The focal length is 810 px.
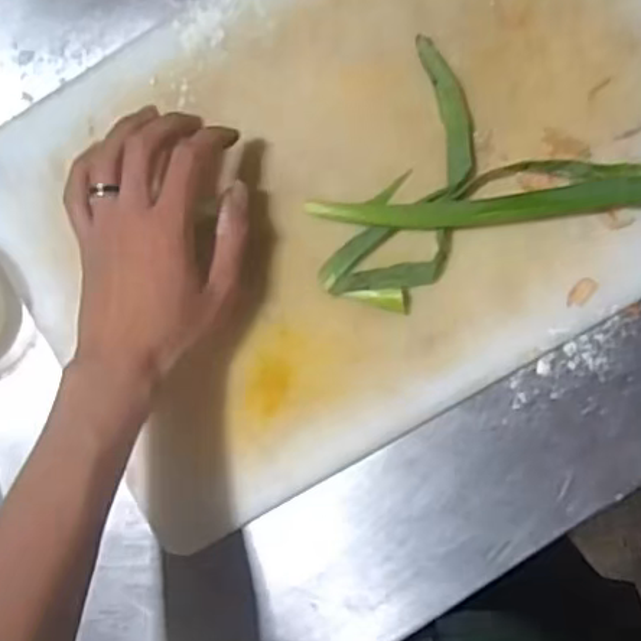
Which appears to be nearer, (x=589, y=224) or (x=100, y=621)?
(x=589, y=224)

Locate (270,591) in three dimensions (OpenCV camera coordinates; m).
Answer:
(-0.032, 0.172, 0.521)

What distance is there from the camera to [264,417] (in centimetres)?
50.1

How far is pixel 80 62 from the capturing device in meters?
0.523

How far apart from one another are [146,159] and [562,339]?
0.264 m

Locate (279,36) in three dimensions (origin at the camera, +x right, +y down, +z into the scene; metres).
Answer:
(-0.025, -0.174, 0.496)

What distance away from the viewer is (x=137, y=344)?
431 mm

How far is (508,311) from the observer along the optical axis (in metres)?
0.491

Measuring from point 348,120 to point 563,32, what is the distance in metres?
0.137

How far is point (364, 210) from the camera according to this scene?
47.7 cm

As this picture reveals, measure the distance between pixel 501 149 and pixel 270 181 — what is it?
0.140 m

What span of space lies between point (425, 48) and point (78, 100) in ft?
0.725

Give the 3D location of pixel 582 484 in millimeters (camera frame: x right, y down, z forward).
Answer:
(160, 100, 504)

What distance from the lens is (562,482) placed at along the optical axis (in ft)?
1.656

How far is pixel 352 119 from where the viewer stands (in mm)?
491

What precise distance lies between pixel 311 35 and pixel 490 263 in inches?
6.95

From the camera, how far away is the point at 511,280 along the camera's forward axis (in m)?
0.490

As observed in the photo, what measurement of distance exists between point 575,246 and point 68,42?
347 mm

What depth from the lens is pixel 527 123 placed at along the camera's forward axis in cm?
48.7
